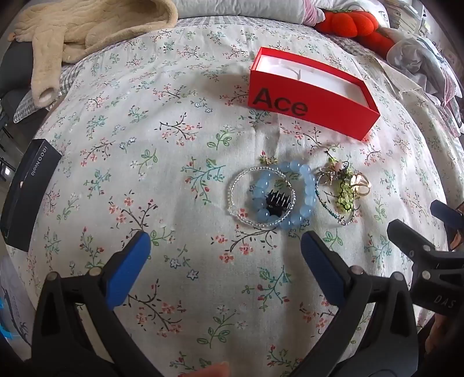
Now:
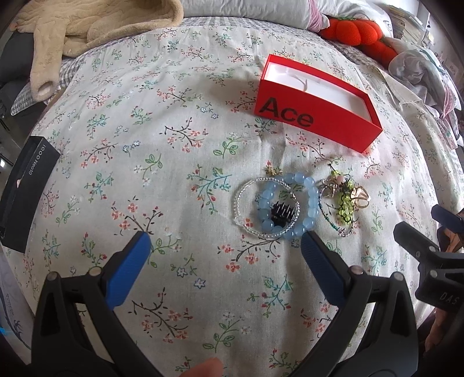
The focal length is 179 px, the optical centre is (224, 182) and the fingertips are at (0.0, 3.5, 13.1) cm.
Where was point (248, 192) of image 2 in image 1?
[242, 182]
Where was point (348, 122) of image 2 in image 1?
[344, 109]
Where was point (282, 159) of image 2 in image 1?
[276, 148]
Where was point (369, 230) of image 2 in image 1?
[371, 218]
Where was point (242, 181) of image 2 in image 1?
[236, 171]
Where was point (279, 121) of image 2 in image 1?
[274, 112]
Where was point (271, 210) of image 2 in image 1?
[266, 200]
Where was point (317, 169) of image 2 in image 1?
[313, 156]
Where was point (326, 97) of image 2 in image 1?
[320, 84]
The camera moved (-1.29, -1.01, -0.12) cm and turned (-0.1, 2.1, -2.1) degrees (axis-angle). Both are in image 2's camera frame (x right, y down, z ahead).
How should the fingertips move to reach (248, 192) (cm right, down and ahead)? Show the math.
Match in image 1: (242, 182)
Lens distortion: small
Without the rotation = (242, 182) rotated by (0.1, -2.1, 2.1) degrees = (235, 182)
Parallax in x = 235 - 248 = -13 px
Pixels from centre = 235 - 224 = 11 px
Depth = (focal length × move right - pixels from centre × move ahead) / parallax = (179 × (-1.29) - 11 × (-0.12)) / (-13) = (-230.91 - (-1.32)) / (-13) = -229.59 / (-13) = 17.7 cm
Right of the camera = (x - centre x) × depth / focal length = (248 - 224) × 17.7 / 179 = 2.4 cm
Down from the camera = (y - centre y) × depth / focal length = (192 - 182) × 17.7 / 179 = 1.0 cm
From the fingertips = (right, down, depth) - fingertips = (2.4, 1.0, 17.7) - (0.0, 3.5, 13.1) = (2.4, -2.5, 4.6) cm
Between the fingers? no
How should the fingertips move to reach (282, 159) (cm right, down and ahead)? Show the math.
Match in image 1: (276, 148)
Lens distortion: small
Without the rotation = (276, 148) rotated by (0.1, -2.1, 2.1) degrees = (270, 150)
Parallax in x = 270 - 282 = -12 px
Pixels from centre = 270 - 224 = 46 px
Depth = (focal length × move right - pixels from centre × move ahead) / parallax = (179 × (-1.29) - 46 × (-0.12)) / (-12) = (-230.91 - (-5.52)) / (-12) = -225.39 / (-12) = 18.8 cm
Right of the camera ≈ 6.4 cm
Down from the camera ≈ -2.6 cm
From the fingertips = (right, down, depth) - fingertips = (6.4, -2.6, 18.8) - (0.0, 3.5, 13.1) = (6.4, -6.1, 5.7) cm
Between the fingers? no
